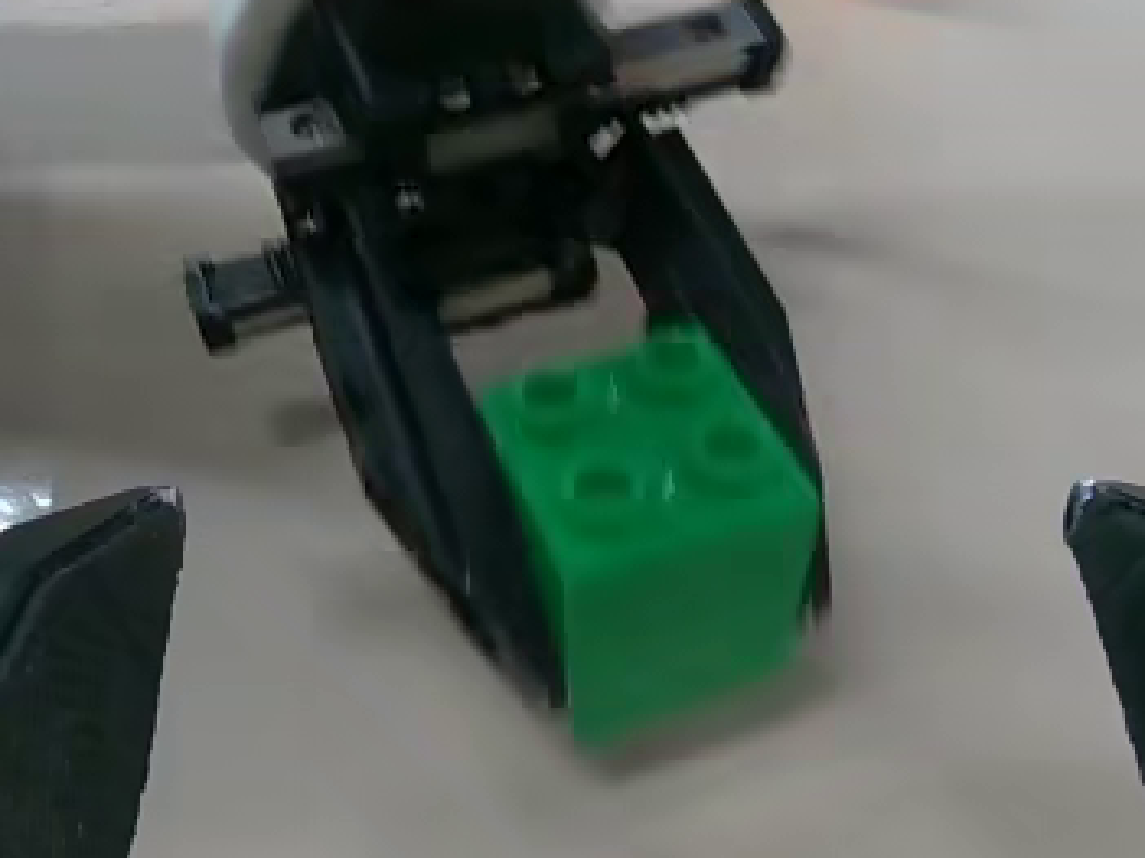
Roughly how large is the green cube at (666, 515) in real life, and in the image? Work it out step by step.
Actual span ~ 4.6 cm
Edges: (622, 355), (717, 694)
Apparent span = sqrt((717 - 622)**2 + (694 - 355)**2) = 352 px
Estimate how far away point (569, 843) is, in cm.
17.3
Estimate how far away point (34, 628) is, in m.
0.07
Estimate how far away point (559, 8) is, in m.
0.18
